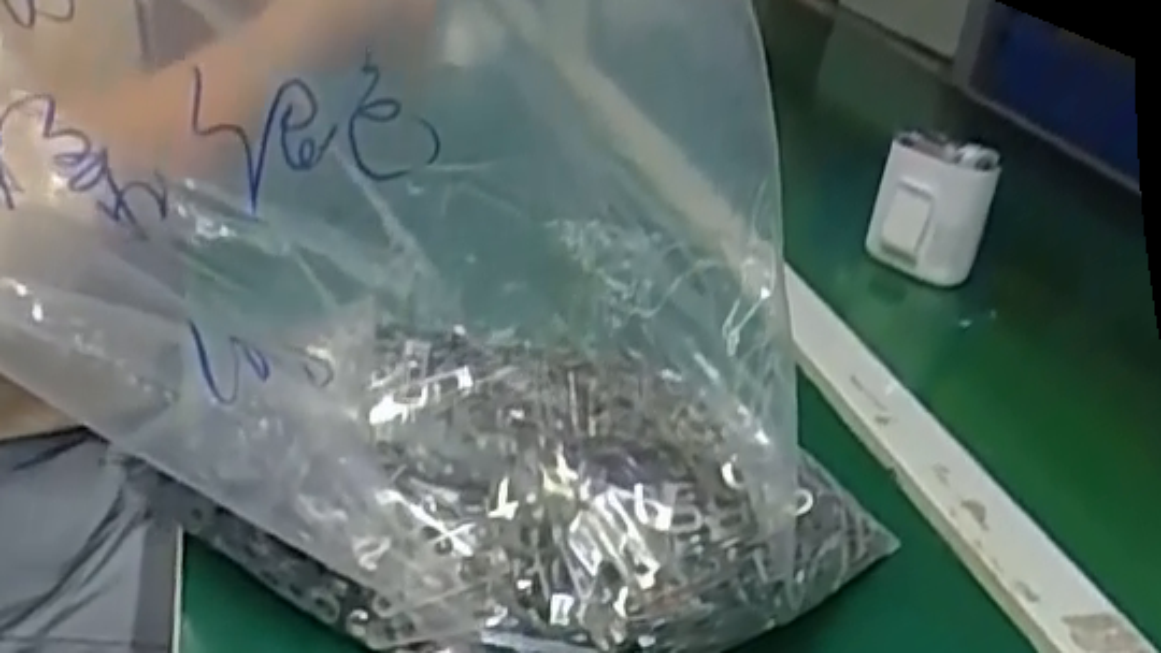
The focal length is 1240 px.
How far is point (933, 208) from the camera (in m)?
0.741
